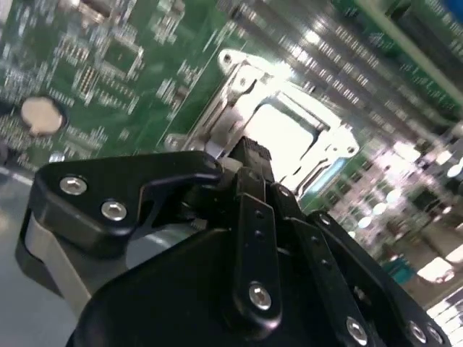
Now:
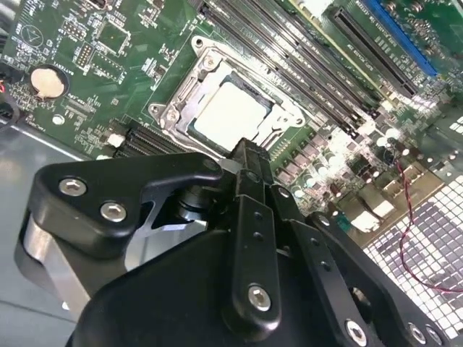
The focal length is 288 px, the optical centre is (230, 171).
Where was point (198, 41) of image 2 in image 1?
[226, 57]
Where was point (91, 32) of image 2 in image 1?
[94, 51]
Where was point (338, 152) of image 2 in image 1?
[397, 185]
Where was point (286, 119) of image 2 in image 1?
[336, 148]
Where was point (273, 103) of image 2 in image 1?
[320, 130]
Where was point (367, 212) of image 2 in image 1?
[439, 259]
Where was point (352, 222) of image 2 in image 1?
[417, 270]
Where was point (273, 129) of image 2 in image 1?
[319, 161]
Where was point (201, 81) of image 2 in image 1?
[231, 105]
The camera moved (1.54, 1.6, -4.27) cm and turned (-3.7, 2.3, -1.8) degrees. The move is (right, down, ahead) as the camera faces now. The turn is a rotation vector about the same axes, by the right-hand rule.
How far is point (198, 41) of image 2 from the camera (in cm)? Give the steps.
Same point in image 1: (226, 57)
Lens distortion: small
With the camera's turn undone = (226, 57) rotated by (3.7, -2.3, 1.8) degrees = (218, 34)
Disparity in x = 218 - 198 = 20 px
Pixels from centre = 218 - 230 = -12 px
Depth = (focal length * move right - pixels from centre * move ahead) / disparity = (288 * 1.54 - (-12) * (-4.27)) / 20 = (443.52 - 51.24) / 20 = 392.28 / 20 = 19.6 cm
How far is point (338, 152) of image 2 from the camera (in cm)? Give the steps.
Same point in image 1: (397, 185)
Lens distortion: small
With the camera's turn undone = (397, 185) rotated by (3.7, -2.3, 1.8) degrees = (381, 171)
Disparity in x = 381 - 338 = 43 px
Pixels from centre = 381 - 230 = 151 px
Depth = (focal length * move right - pixels from centre * move ahead) / disparity = (288 * 1.54 - 151 * (-4.27)) / 43 = (443.52 - (-644.77)) / 43 = 1088.29 / 43 = 25.3 cm
